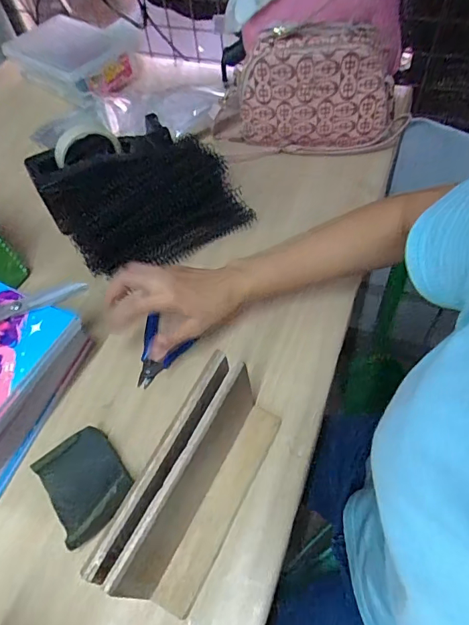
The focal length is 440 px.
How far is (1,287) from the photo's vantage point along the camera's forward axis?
1.586 ft

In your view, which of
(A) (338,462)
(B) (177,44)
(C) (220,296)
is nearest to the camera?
(C) (220,296)

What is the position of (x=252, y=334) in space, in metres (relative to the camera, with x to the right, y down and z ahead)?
(0.021, 0.026, 0.527)

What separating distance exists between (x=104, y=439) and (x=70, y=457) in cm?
3.6

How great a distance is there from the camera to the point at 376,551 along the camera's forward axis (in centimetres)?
45.0

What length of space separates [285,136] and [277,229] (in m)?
0.173

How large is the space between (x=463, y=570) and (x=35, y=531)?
37.9 centimetres

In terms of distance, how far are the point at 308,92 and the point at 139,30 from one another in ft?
1.696

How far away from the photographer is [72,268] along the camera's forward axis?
24.38 inches

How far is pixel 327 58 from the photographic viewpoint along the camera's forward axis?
62.6cm

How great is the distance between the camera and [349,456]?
602 millimetres

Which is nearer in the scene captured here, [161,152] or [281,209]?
[161,152]

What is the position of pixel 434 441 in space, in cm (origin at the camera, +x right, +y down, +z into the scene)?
(11.7, 7.6, 25.9)

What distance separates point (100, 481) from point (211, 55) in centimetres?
86.8

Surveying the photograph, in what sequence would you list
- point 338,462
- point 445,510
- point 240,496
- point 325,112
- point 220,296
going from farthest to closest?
point 325,112 → point 338,462 → point 220,296 → point 240,496 → point 445,510

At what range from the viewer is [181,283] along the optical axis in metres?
0.467

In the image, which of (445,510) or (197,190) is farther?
(197,190)

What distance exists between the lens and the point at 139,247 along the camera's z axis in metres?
0.604

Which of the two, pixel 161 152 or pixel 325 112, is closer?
pixel 161 152

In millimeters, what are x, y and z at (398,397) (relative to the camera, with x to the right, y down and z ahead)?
(117, 61, 314)

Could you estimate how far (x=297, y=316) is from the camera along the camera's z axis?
538 millimetres

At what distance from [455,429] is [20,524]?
407mm

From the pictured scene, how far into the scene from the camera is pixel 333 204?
2.368 feet
